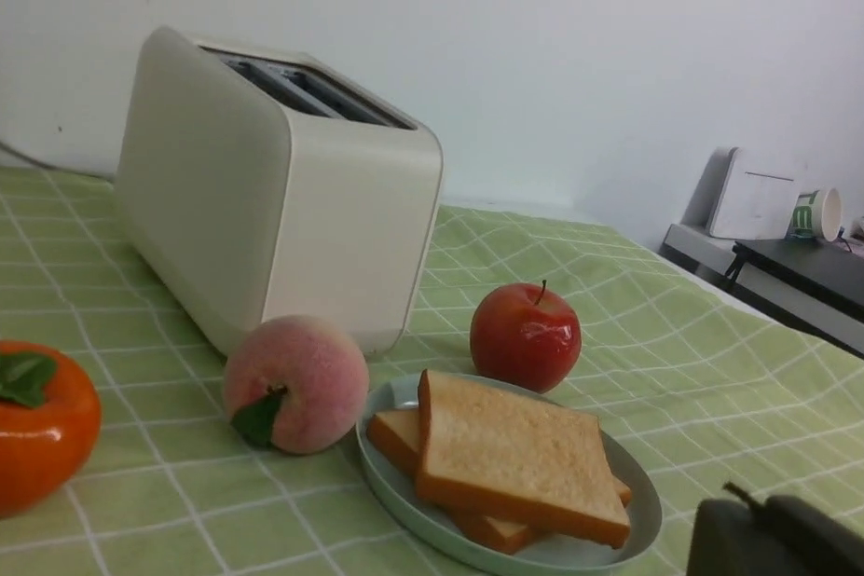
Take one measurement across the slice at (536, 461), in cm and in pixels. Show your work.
Real size ~ 11.0 cm
Edges: (420, 434), (612, 479)
Size in pixels = sqrt((612 - 420)**2 + (479 - 434)**2) = 197 px
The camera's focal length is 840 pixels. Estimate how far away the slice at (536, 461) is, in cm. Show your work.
Distance from the camera = focal length * real size / size in pixels = 840 * 11.0 / 197 = 46.9 cm
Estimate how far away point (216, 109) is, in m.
0.490
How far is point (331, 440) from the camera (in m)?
0.442
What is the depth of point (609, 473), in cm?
46.5
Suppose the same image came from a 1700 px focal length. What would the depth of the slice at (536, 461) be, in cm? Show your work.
Distance from the camera = focal length * real size / size in pixels = 1700 * 11.0 / 197 = 94.9 cm
